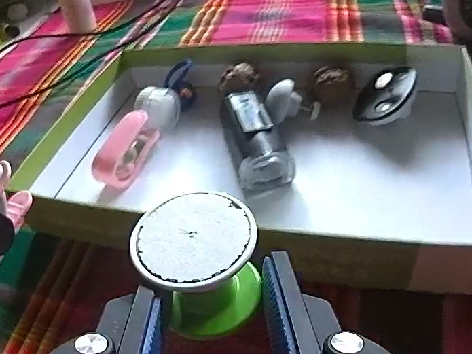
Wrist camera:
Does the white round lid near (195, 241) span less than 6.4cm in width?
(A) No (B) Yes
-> B
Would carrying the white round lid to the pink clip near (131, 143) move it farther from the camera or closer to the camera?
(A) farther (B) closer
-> A
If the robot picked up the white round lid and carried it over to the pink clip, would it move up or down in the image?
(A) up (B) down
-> A
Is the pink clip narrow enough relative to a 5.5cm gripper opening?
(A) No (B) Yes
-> B
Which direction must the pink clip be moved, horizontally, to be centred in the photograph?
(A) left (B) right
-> B
